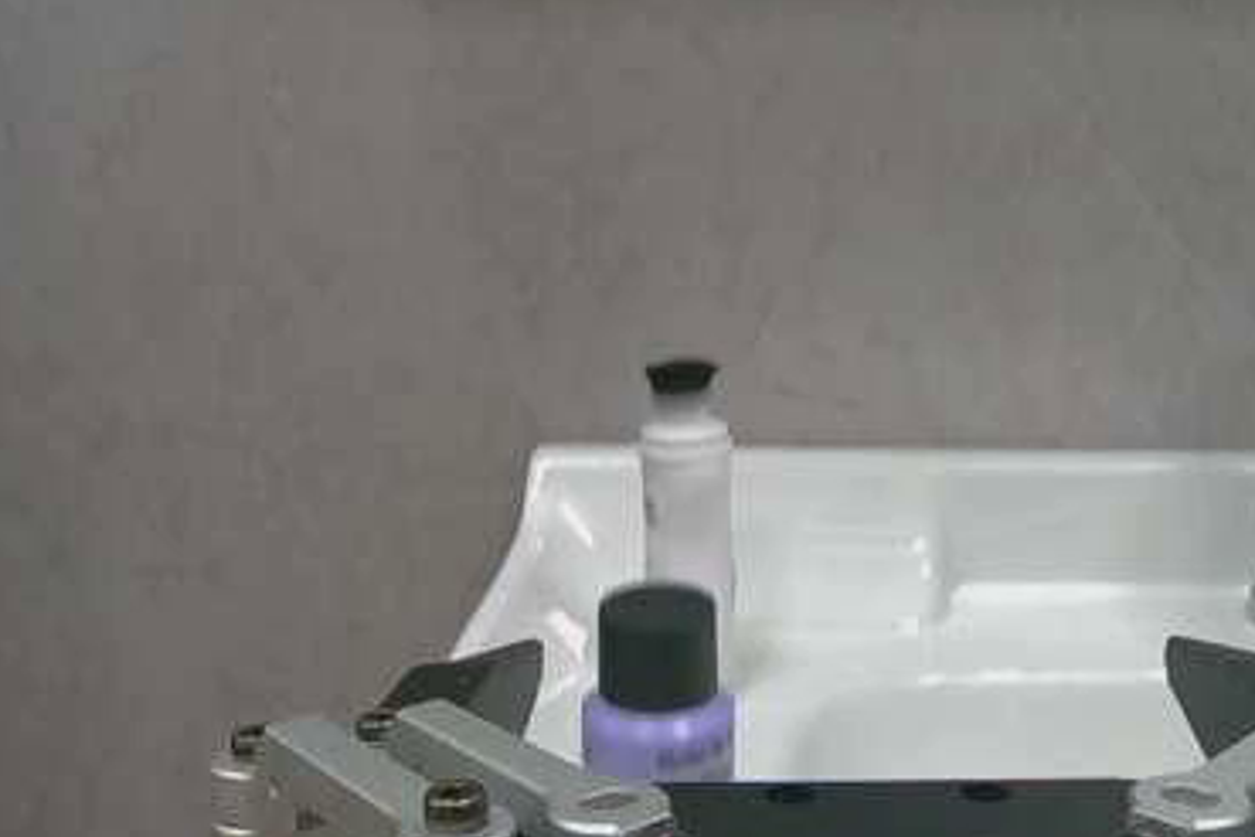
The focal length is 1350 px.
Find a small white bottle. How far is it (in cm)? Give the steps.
Location: (688, 444)
Edge pixels: (644, 517), (732, 517)
Apparent size = 732 - 644 = 88 px
True size ≈ 3.7 cm
Depth = focal length × true size / apparent size = 1350 × 3.7 / 88 = 56.8 cm
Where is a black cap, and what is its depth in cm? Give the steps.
Location: (658, 627)
Edge pixels: (658, 583), (658, 712)
Apparent size = 712 - 583 = 129 px
True size ≈ 3.5 cm
Depth = focal length × true size / apparent size = 1350 × 3.5 / 129 = 36.6 cm
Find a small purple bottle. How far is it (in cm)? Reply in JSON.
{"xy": [658, 723], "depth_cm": 36.2}
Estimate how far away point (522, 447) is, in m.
0.730
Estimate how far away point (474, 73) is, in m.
0.686
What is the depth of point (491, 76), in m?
0.686
